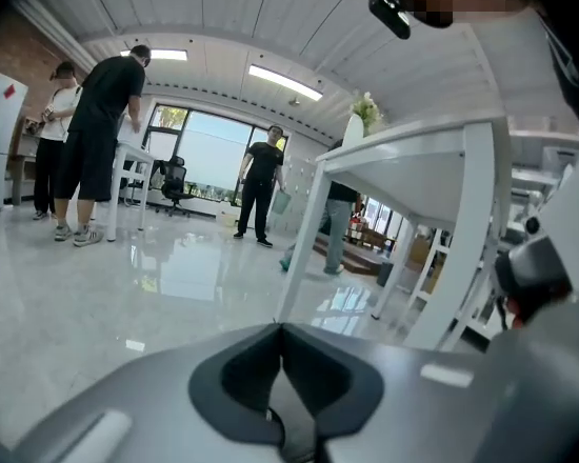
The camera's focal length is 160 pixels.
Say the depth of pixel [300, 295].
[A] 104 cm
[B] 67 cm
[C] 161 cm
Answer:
A
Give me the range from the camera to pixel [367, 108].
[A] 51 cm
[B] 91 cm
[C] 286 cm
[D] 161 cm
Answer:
A
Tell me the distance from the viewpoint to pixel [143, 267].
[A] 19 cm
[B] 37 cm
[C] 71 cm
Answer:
C
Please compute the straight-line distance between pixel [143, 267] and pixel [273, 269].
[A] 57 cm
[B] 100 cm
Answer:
B
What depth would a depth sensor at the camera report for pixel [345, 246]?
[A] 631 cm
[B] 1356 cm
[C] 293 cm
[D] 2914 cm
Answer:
C
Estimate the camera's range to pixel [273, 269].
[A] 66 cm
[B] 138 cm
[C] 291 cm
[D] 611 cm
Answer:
B
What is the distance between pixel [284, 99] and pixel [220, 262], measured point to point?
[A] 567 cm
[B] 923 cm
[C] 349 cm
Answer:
C
